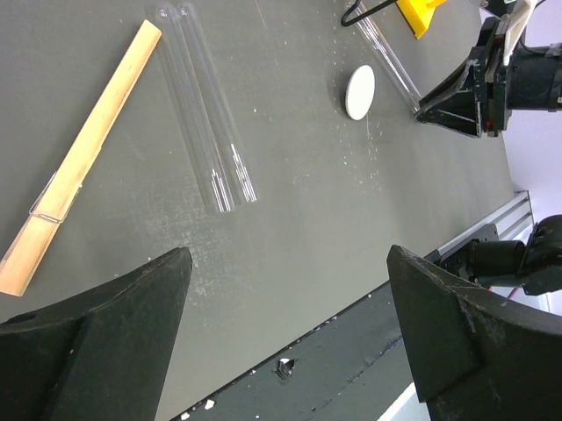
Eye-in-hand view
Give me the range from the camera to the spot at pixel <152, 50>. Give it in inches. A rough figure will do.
9 in
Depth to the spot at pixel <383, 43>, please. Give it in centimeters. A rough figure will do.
41 cm
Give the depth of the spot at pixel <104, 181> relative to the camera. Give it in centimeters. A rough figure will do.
20 cm
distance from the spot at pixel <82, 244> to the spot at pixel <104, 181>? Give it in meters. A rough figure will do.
0.04 m
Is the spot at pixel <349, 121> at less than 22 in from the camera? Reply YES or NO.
YES
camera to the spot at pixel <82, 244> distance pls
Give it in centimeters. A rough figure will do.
19 cm
